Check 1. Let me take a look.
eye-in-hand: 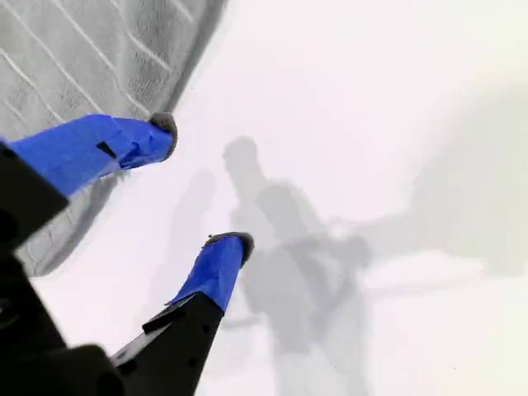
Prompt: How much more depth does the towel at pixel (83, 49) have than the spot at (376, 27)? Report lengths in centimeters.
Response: About 5.9 centimeters.

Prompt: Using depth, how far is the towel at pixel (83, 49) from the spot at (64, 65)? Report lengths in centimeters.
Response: About 2.0 centimeters.

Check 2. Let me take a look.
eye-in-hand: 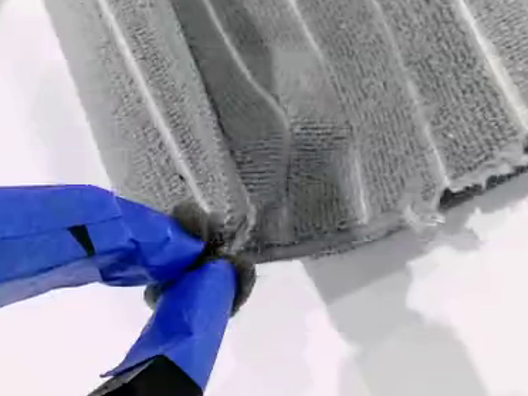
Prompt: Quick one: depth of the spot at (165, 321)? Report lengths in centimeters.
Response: About 11.9 centimeters.

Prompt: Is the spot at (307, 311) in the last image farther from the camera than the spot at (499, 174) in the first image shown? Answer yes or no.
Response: Yes.

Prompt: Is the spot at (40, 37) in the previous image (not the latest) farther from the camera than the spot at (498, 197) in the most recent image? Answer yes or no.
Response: Yes.

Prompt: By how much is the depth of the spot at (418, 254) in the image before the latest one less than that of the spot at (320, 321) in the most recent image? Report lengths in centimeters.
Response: 5.7 centimeters.

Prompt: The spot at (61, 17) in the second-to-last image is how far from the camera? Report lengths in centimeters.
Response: About 21.0 centimeters.

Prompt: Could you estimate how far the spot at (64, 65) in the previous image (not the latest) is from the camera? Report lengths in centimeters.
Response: About 22.3 centimeters.

